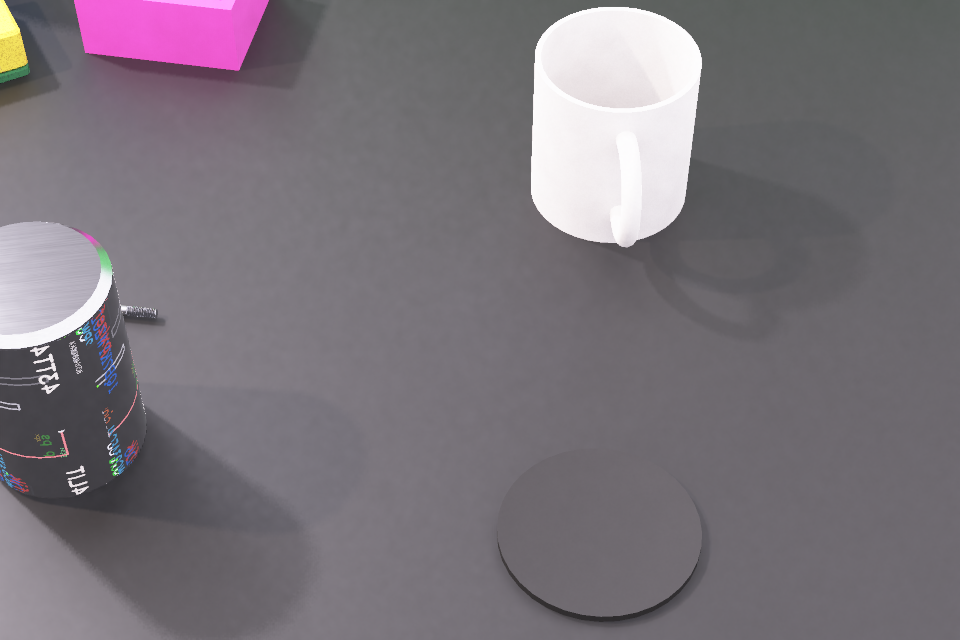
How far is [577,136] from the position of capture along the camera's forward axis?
32.95 inches

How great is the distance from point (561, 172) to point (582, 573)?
22.1 cm

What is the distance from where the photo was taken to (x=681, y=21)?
3.309 feet

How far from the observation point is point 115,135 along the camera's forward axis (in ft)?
3.082

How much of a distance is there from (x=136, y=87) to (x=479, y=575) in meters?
0.383

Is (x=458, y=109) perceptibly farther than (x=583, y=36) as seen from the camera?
Yes

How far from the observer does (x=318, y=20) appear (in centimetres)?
100.9

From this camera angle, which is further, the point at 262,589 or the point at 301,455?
the point at 301,455

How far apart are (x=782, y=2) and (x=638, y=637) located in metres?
0.455

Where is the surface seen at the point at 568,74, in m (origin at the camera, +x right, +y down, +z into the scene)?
(0.046, -0.129, 0.894)

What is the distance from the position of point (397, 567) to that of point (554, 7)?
408 millimetres

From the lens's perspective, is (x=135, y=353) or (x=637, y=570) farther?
(x=135, y=353)

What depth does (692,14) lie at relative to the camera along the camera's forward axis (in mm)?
1013

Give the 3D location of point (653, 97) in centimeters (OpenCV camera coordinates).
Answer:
(9.2, -11.8, 90.4)

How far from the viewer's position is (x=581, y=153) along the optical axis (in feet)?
2.767

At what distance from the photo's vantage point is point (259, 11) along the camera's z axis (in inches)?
39.53

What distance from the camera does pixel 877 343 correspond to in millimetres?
837
